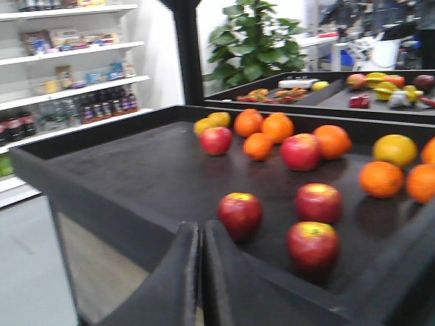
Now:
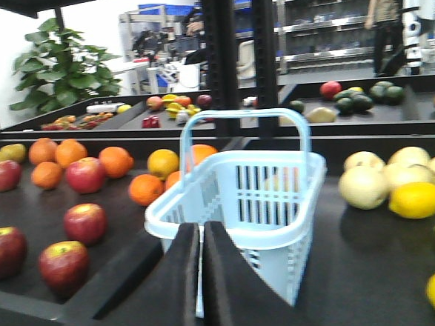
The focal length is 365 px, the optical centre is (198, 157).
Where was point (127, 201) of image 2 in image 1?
[352, 187]
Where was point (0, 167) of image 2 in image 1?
[216, 133]
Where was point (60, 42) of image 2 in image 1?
[254, 15]
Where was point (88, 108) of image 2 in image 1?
[281, 83]
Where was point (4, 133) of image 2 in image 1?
[207, 101]
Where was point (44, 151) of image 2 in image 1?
[251, 122]
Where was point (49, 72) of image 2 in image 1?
[239, 45]
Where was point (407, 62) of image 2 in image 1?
out of view
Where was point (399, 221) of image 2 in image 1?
out of view
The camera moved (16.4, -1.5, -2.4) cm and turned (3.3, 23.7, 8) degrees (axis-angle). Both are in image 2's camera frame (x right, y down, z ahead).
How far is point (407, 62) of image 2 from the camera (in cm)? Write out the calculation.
Same point in image 1: out of view, so can't triangulate
Depth ≈ 216.2 cm
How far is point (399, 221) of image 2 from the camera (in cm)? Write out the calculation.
Same point in image 1: out of view, so can't triangulate
Depth ≈ 65.2 cm
